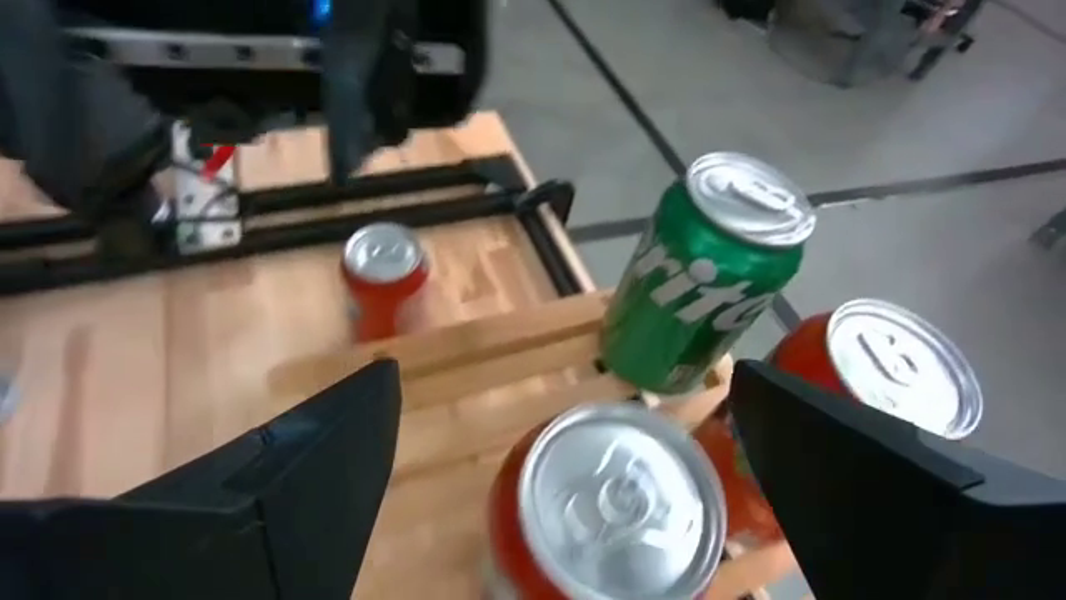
In this photo, the way the green can at (717, 259) must go, left or right, to reach the red-and-white can at (383, 260) is left.
In distance from the camera, the red-and-white can at (383, 260) compared with the green can at (717, 259) is farther.
